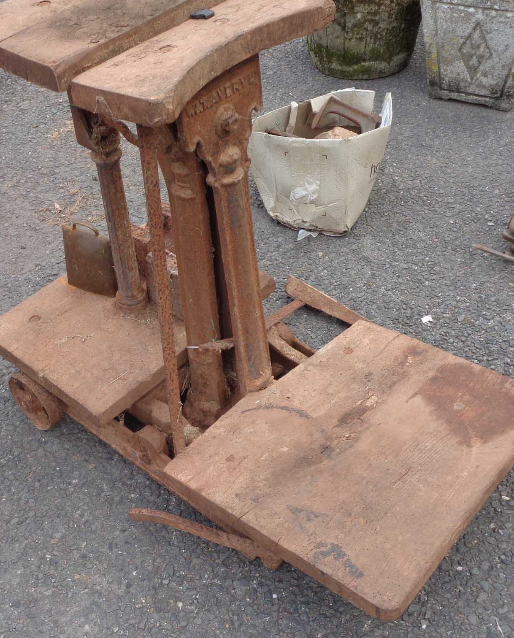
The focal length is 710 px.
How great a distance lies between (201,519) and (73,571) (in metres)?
0.47

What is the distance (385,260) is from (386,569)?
2086mm

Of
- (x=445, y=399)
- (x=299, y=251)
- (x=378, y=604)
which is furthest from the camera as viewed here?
(x=299, y=251)

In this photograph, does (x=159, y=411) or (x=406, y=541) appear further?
(x=159, y=411)

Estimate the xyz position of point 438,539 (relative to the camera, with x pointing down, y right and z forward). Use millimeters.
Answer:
(591, 487, 1897)

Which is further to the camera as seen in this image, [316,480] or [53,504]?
[53,504]

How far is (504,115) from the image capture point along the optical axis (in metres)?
4.67

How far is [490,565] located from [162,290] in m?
1.39

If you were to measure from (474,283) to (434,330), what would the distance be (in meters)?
0.41

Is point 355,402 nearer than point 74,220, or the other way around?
point 355,402

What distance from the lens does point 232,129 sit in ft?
6.61

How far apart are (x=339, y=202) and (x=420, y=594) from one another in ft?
6.79

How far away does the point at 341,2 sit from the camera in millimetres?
4744

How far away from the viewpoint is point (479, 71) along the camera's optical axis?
4.59m

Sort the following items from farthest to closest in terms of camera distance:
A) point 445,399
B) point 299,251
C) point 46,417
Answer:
point 299,251, point 46,417, point 445,399

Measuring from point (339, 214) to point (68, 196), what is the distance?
5.43 feet

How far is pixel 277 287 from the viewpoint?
3.53m

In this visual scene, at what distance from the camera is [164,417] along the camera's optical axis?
2592 millimetres

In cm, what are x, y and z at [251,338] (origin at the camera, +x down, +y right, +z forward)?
(6, -2, 234)

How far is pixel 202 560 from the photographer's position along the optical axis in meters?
2.38

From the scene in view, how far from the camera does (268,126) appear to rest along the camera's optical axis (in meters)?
3.99

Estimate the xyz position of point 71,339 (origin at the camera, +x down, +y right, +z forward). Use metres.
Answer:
(0.08, -0.69, 2.66)

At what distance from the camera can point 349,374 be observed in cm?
242
